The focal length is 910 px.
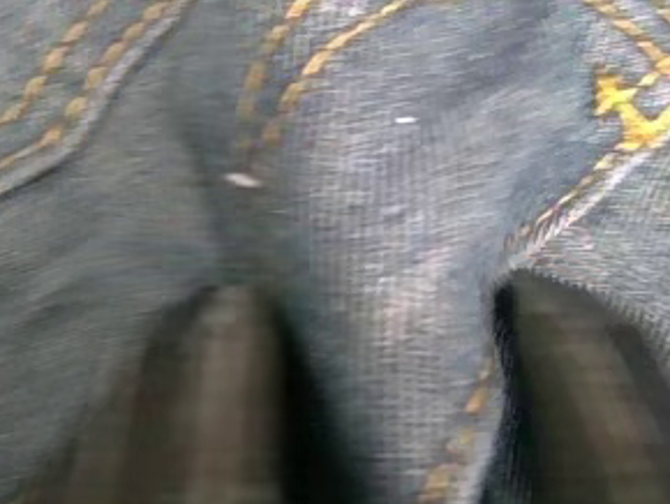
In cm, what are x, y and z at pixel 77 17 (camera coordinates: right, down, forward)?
(-3.1, -2.8, 10.8)

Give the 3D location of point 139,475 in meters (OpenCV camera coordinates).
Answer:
(-0.014, 0.015, 0.062)

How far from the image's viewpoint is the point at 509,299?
8.9 centimetres

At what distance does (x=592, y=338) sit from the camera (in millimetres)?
83

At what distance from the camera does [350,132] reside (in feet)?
0.30

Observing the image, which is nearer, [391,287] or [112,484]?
[112,484]

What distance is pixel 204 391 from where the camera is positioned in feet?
0.24

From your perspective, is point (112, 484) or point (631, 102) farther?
point (631, 102)

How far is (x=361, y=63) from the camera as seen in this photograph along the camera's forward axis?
9.3 cm

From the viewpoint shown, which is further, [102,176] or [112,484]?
[102,176]

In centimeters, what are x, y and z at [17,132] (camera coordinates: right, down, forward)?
(-3.6, -1.3, 10.1)

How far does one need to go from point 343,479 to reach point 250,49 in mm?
46

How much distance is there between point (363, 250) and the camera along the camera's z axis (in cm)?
8.6

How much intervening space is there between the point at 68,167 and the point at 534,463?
0.06 metres

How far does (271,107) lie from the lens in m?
0.09

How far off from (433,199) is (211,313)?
0.080 feet

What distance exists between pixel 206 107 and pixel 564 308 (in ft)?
0.14

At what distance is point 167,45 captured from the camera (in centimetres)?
10.3

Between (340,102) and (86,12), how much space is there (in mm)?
37

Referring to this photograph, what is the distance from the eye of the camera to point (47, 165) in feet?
0.33
